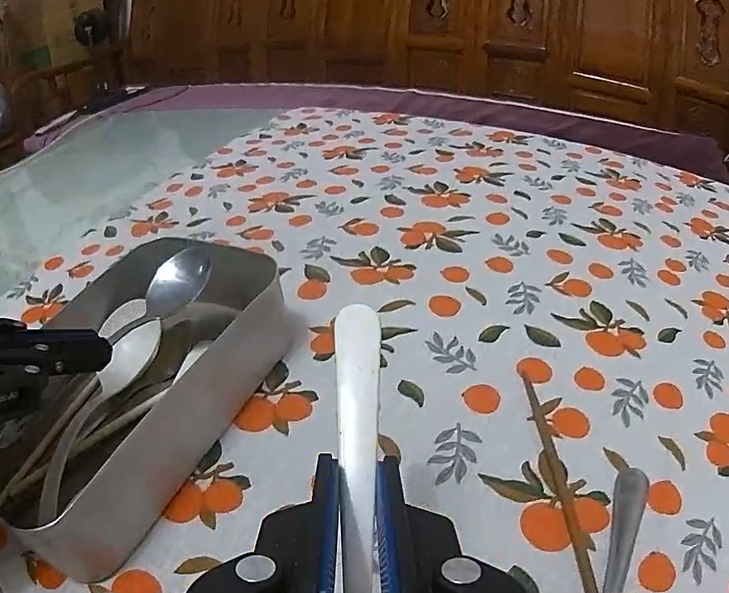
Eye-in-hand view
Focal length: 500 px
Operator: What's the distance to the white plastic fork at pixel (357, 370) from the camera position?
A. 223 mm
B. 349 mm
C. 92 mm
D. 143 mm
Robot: D
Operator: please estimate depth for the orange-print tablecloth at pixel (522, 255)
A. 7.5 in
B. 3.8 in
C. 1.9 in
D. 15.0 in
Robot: D
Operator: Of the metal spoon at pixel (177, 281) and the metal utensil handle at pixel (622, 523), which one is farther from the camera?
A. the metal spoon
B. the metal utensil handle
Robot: A
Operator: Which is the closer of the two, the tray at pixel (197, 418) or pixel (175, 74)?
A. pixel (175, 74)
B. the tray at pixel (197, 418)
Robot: B
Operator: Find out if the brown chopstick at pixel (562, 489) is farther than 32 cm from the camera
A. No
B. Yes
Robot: A
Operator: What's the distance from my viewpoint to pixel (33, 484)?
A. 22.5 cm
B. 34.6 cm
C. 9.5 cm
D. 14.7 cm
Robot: A
